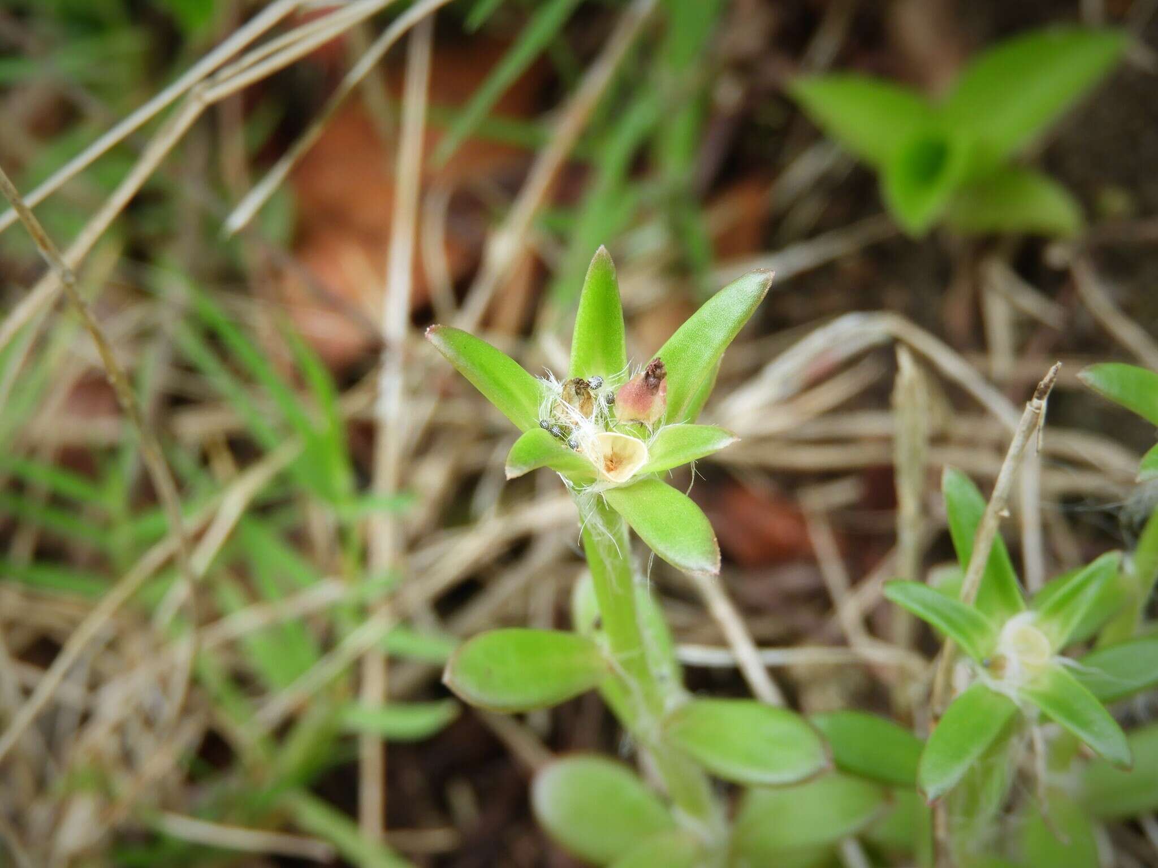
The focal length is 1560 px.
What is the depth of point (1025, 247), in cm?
16.3
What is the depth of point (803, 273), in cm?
17.0
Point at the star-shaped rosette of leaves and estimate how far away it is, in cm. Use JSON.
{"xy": [609, 435], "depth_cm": 10.4}
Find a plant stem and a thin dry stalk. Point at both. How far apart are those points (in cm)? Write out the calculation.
Plant stem: pixel (639, 668), depth ≈ 11.7 cm
Thin dry stalk: pixel (393, 403), depth ≈ 16.2 cm
Gap in the image plane ≈ 3.2 cm
Depth gap = 16.2 - 11.7 = 4.5 cm
Distance = √(gap in the image plane² + depth gap²) = √(3.2² + 4.5²) = 5.5 cm
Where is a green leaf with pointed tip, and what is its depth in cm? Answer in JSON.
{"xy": [1028, 85], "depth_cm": 15.3}
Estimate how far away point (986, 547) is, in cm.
11.1
